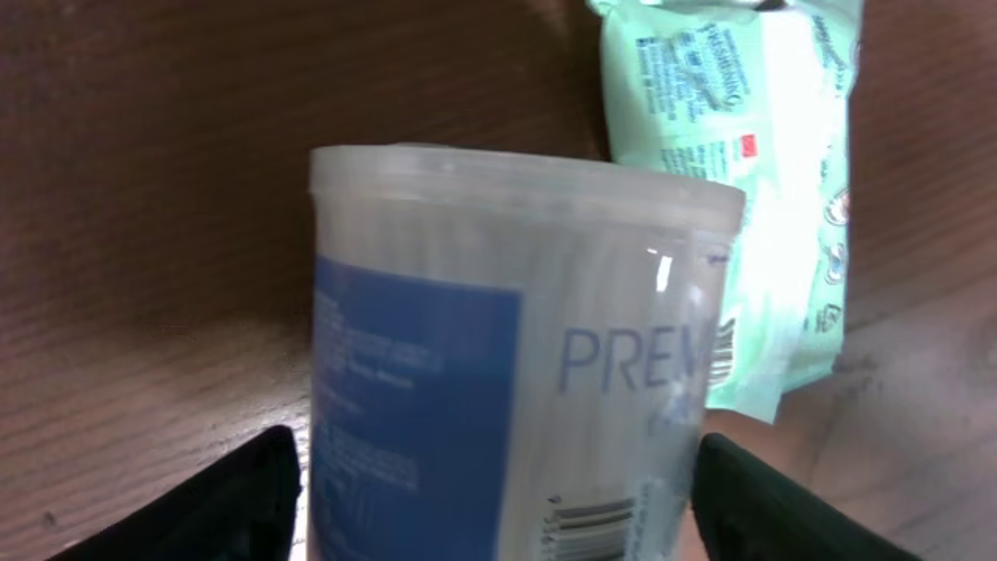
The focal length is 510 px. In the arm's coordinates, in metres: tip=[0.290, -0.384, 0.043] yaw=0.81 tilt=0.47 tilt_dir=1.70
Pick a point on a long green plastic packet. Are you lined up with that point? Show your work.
Long green plastic packet: at (728, 75)
Going straight down, the gripper lands at: (497, 459)
Error right in the picture ≈ 0.059 m
Error up in the picture ≈ 0.079 m
Picture right, in the arm's axes = (cos(yaw), sin(yaw)) = (cos(0.81), sin(0.81)) = (0.689, 0.724)
Picture up, in the arm's axes = (-sin(yaw), cos(yaw)) = (-0.724, 0.689)
Move = error right * picture right + error up * picture up = 0.059 * (0.689, 0.724) + 0.079 * (-0.724, 0.689) = (-0.017, 0.097) m
Goal = tip + move = (0.290, -0.384) + (-0.017, 0.097) = (0.273, -0.287) m
Distance to move = sqrt((-0.017)^2 + 0.097^2) = 0.098 m
Lined up (within 0.02 m)? 0.098 >= 0.02, so no
